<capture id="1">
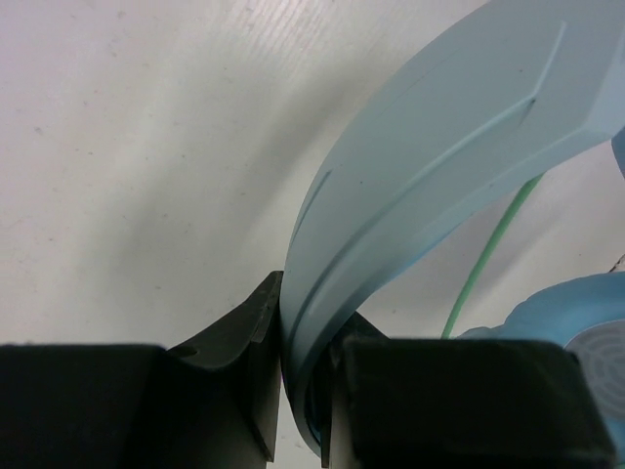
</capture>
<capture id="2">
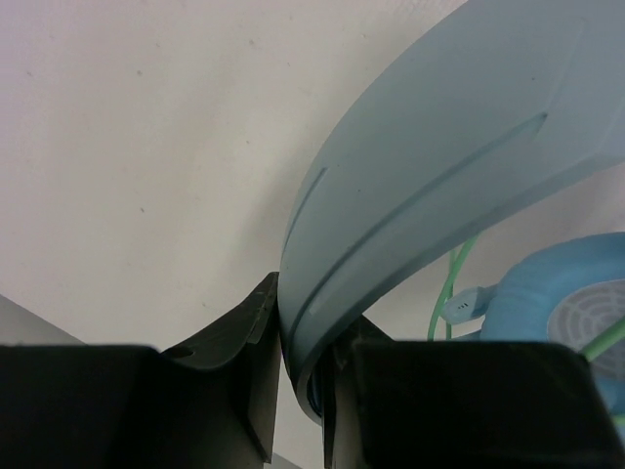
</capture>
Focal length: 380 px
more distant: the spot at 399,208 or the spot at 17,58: the spot at 17,58
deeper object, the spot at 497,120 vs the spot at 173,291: the spot at 173,291
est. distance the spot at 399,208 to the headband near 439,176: 10 mm
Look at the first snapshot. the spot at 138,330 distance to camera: 301 mm
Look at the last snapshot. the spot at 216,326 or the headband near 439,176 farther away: the spot at 216,326
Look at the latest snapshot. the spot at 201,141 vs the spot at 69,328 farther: the spot at 69,328
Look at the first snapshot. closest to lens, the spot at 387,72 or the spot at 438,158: the spot at 438,158
